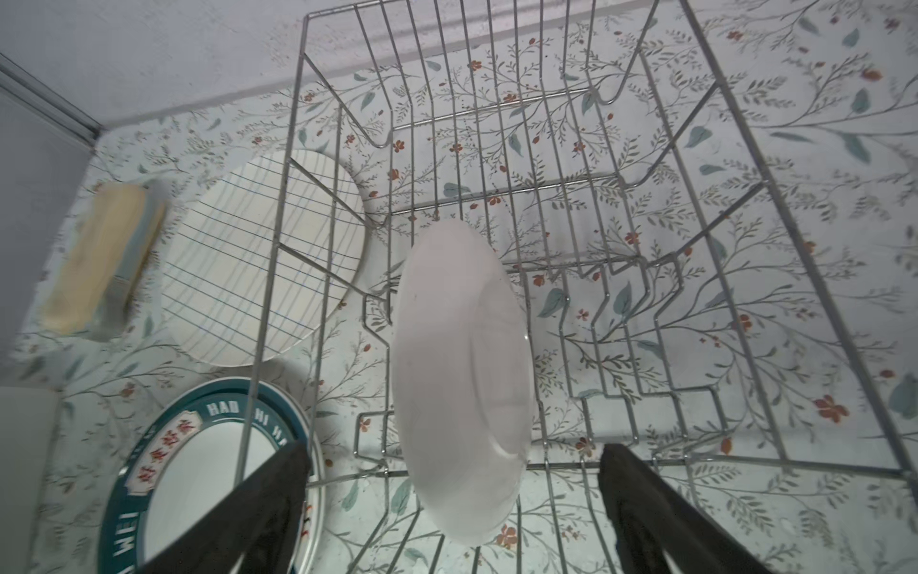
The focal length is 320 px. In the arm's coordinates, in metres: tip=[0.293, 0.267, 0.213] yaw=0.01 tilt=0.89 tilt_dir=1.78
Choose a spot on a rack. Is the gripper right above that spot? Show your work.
Rack: pixel (581, 261)
Where the gripper would land: (485, 448)
Gap right in the picture ~ 0.079 m
Gap up in the picture ~ 0.143 m
Picture right, in the arm's axes = (cos(yaw), sin(yaw)) = (cos(0.01), sin(0.01)) = (1.000, 0.010)
Picture up, in the arm's axes = (-sin(yaw), cos(yaw)) = (-0.010, 1.000)
Move = gap right * picture right + gap up * picture up = 0.079 * (1.000, 0.010) + 0.143 * (-0.010, 1.000) = (0.078, 0.144) m
Goal = tip + move = (0.293, 0.267) + (0.078, 0.144) = (0.371, 0.411) m
Length of the move = sqrt(0.078**2 + 0.144**2) = 0.164 m
Lined up (within 0.02 m)? 0.164 >= 0.02, so no
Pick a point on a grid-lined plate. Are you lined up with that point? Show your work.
Grid-lined plate: pixel (215, 271)
Where the gripper would land: (485, 448)
Gap right in the picture ~ -0.328 m
Gap up in the picture ~ 0.165 m
Picture right, in the arm's axes = (cos(yaw), sin(yaw)) = (cos(0.01), sin(0.01)) = (1.000, 0.010)
Picture up, in the arm's axes = (-sin(yaw), cos(yaw)) = (-0.010, 1.000)
Move = gap right * picture right + gap up * picture up = -0.328 * (1.000, 0.010) + 0.165 * (-0.010, 1.000) = (-0.330, 0.162) m
Goal = tip + move = (0.293, 0.267) + (-0.330, 0.162) = (-0.037, 0.429) m
Length of the move = sqrt((-0.330)**2 + 0.162**2) = 0.368 m
Lined up (within 0.02 m)? 0.368 >= 0.02, so no
